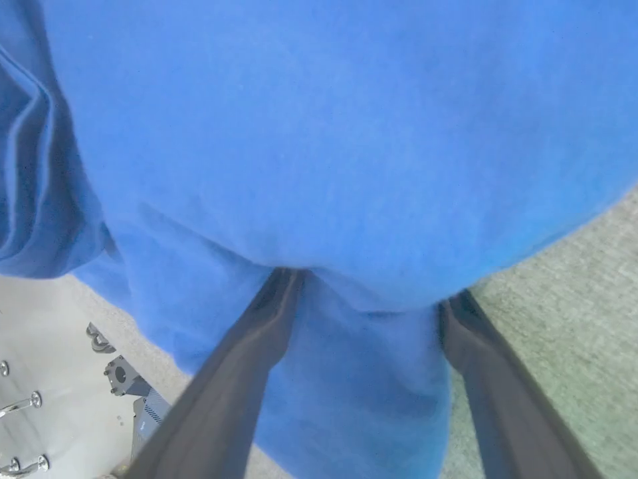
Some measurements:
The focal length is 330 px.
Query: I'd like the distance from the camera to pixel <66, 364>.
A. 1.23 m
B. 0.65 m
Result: A
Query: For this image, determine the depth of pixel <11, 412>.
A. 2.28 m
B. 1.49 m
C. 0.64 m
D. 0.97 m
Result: B
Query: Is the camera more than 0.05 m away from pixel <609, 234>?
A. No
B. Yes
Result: B
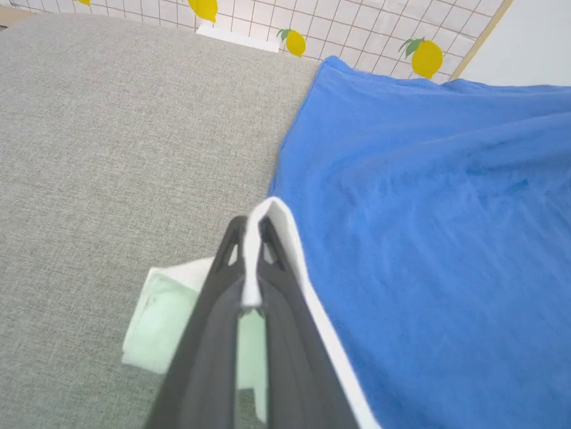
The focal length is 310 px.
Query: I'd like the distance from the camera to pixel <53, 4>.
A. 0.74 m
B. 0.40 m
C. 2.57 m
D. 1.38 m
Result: A
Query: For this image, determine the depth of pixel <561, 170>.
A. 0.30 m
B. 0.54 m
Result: A
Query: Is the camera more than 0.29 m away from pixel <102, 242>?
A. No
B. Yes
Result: A
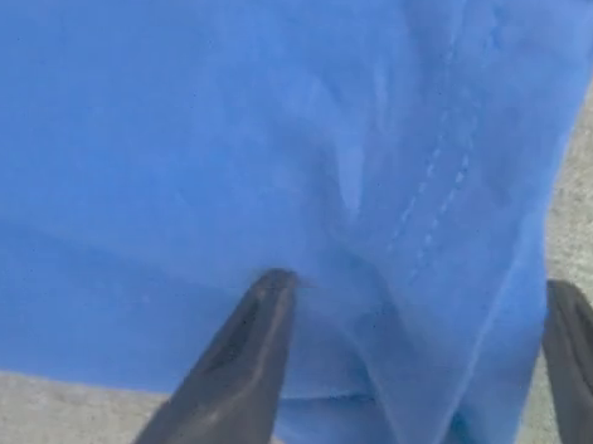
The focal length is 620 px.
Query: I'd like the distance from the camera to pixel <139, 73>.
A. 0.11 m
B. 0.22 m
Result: A
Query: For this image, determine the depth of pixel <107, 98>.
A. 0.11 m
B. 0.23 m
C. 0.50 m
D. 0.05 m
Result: A
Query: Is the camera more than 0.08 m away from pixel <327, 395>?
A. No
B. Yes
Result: B
